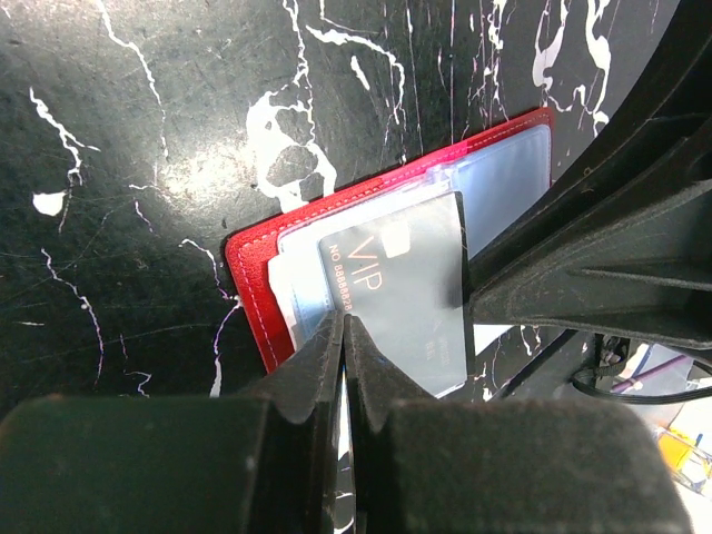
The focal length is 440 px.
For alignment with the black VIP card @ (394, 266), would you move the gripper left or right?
Right.
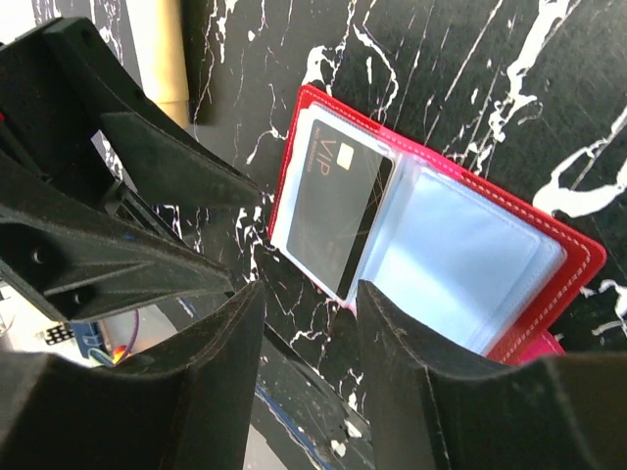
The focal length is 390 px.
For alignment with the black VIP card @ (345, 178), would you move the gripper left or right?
Right.
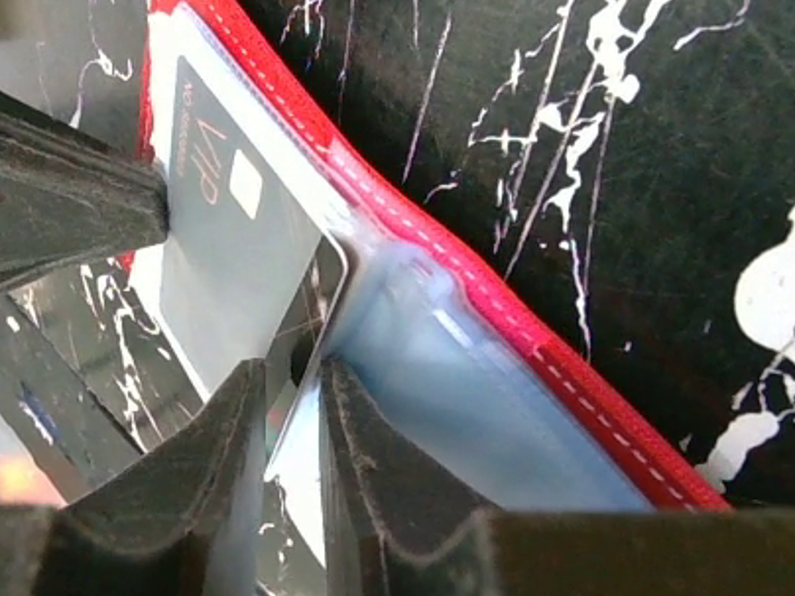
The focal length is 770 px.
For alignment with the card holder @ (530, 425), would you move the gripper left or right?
Right.
